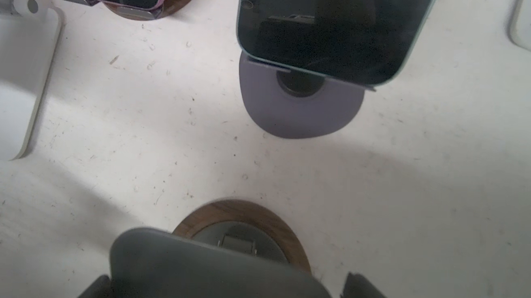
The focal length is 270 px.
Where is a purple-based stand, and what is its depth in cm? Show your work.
Location: (296, 104)
Opposite edges: (241, 88), (351, 120)
Size in the image = √((351 - 241)² + (120 - 88)²) = 115 px
Physical size ≈ 7.6 cm
Depth = focal length × physical size / size in the image = 270 × 7.6 / 115 = 17.8 cm
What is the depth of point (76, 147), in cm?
19.3
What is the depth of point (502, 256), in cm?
15.7
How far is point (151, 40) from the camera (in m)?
0.203
